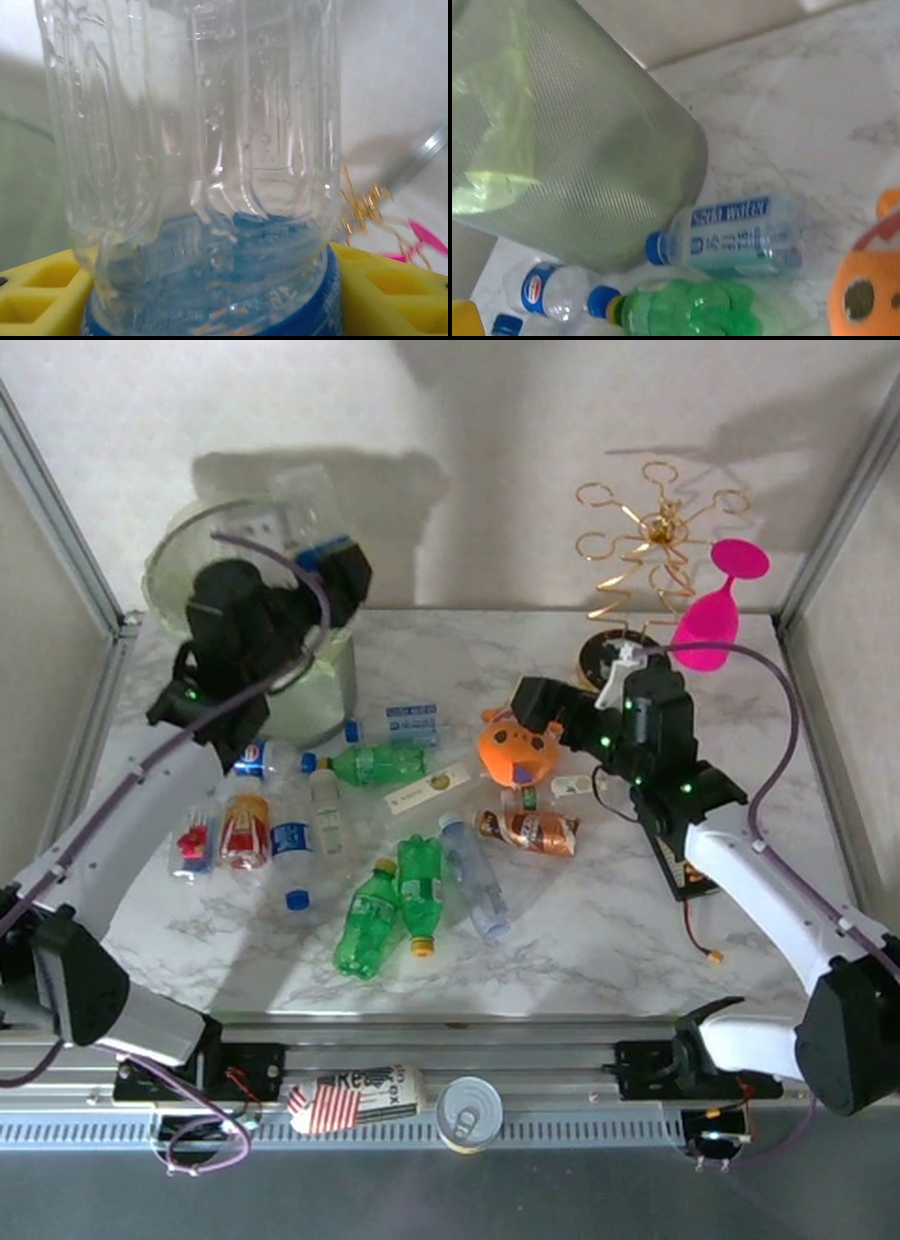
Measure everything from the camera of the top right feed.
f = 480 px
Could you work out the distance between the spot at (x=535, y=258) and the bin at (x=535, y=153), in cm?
22.9 cm

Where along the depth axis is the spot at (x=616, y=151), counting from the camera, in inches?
16.6 in

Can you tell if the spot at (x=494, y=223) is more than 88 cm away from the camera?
no

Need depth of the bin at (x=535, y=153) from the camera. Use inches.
14.5 in

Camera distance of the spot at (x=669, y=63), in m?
0.677 m

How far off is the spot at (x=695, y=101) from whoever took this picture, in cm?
58.9 cm

